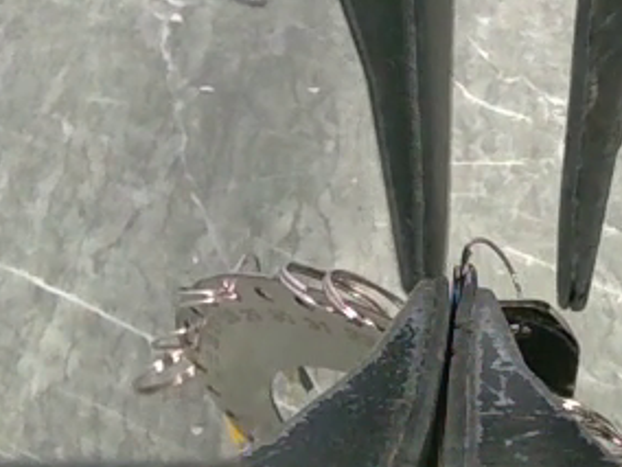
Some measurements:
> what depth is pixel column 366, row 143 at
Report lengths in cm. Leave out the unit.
56
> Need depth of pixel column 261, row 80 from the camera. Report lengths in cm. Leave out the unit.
60
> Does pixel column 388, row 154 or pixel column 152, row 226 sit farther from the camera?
pixel column 152, row 226
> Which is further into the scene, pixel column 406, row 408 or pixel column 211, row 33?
pixel column 211, row 33
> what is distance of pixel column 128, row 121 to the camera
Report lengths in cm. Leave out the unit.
60
